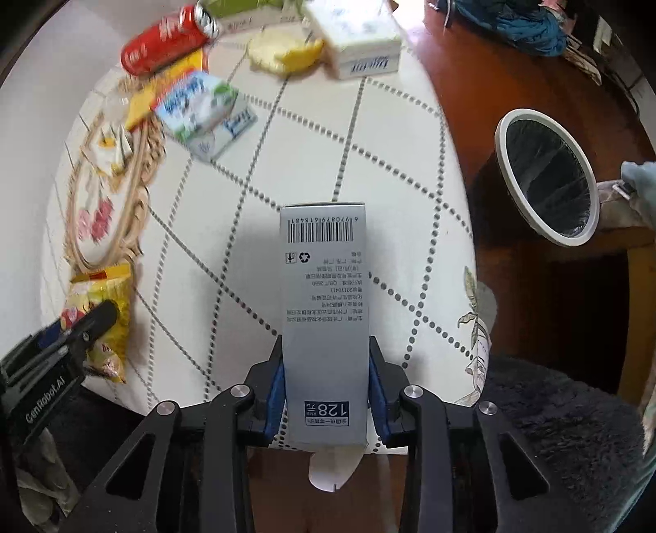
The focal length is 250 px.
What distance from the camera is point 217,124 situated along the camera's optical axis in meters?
0.127

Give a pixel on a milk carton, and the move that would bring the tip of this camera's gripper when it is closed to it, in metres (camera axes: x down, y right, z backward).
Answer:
[201, 115], offset (-0.139, -0.079, 0.010)

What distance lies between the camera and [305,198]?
13.2cm

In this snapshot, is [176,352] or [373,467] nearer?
[176,352]

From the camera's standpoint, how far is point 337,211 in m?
0.090

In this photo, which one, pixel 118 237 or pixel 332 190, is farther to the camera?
pixel 118 237

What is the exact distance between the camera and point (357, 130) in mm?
129

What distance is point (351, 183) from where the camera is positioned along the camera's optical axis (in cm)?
12.8

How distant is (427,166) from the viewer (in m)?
0.122

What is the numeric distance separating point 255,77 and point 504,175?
1.046ft

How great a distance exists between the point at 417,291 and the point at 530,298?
56.5 cm

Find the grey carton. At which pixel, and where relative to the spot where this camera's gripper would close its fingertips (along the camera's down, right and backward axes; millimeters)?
(324, 310), offset (-25, -2, 38)

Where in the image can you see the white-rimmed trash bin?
(546, 177)

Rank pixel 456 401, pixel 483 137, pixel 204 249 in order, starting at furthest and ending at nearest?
pixel 483 137, pixel 204 249, pixel 456 401

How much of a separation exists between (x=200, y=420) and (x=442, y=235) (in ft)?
0.429

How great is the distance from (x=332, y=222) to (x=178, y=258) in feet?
0.369

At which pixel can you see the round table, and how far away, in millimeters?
[328, 135], 132 millimeters

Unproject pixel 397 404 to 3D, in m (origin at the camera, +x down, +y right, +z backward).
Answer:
(0.039, 0.022, -0.070)

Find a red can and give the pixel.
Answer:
(164, 44)

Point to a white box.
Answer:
(360, 41)

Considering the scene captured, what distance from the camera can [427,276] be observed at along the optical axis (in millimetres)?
120

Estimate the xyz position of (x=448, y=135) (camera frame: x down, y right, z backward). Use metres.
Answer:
(-0.088, 0.074, -0.124)

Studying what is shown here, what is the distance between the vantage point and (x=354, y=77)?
13.1 cm
